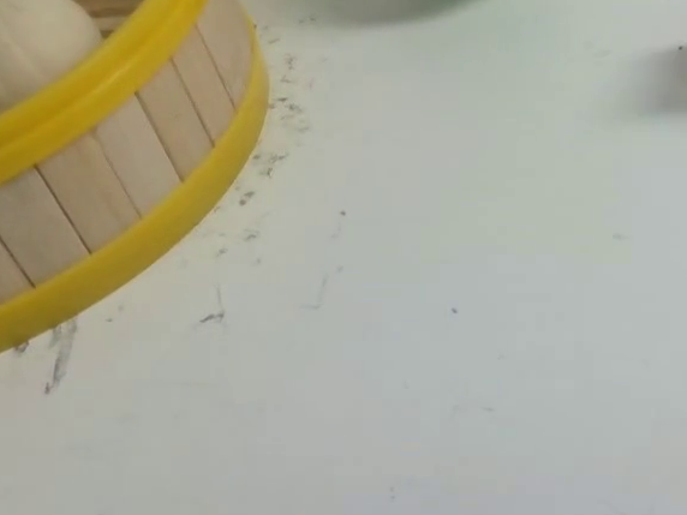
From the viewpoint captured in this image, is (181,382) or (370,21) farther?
(370,21)

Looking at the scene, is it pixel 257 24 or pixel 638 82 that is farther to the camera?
pixel 257 24

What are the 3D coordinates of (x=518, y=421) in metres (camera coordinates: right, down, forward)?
(0.044, 0.042, 0.275)

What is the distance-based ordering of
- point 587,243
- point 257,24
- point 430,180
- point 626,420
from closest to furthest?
1. point 626,420
2. point 587,243
3. point 430,180
4. point 257,24

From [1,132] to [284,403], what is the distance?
10.6 cm

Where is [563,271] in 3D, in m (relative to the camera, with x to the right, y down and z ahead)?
(0.063, 0.004, 0.307)

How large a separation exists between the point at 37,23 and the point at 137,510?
15.7 cm

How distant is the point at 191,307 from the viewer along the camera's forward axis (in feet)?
1.122

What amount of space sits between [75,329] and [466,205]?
0.126 meters

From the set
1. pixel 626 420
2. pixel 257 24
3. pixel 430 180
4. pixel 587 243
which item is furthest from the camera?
pixel 257 24

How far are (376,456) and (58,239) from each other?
121mm

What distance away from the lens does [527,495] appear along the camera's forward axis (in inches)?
10.22

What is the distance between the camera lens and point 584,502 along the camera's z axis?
9.98 inches

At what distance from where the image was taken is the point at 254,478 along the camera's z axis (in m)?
0.289

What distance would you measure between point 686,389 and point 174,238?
0.574 feet

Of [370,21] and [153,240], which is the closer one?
[153,240]

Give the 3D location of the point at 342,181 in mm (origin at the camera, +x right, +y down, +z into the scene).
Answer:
(0, -25, 365)

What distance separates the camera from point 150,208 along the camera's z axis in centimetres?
35.2

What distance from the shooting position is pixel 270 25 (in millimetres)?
444

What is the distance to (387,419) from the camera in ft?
0.949

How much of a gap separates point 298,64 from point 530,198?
127 millimetres

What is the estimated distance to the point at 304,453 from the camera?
0.290 m

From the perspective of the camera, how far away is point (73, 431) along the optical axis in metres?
0.320
